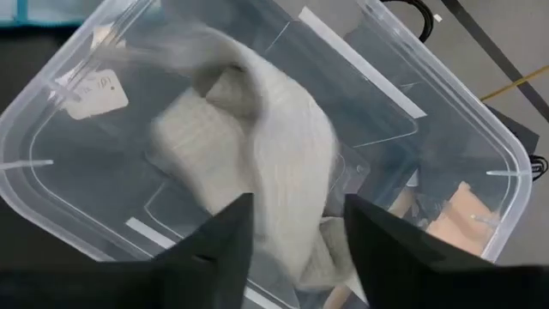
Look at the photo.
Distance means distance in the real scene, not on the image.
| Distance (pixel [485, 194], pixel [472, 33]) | 165.9 cm. |
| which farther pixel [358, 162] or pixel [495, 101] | Pixel [495, 101]. |
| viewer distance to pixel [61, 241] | 24.9 cm. |
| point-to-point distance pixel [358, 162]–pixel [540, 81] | 194.0 cm. |
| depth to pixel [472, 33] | 143.0 cm. |
